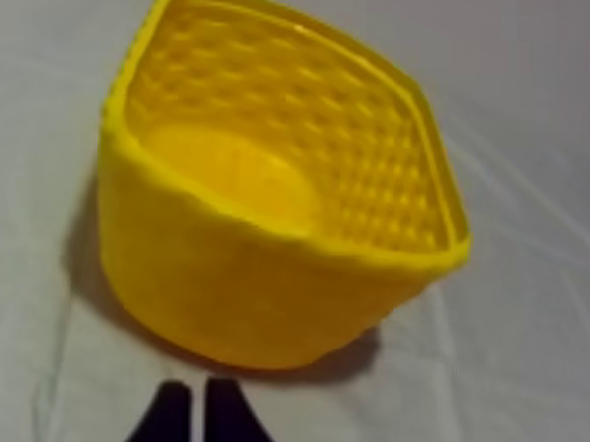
the yellow basket z distance from camera: 0.25 m.
the yellow basket width: 0.16 m.
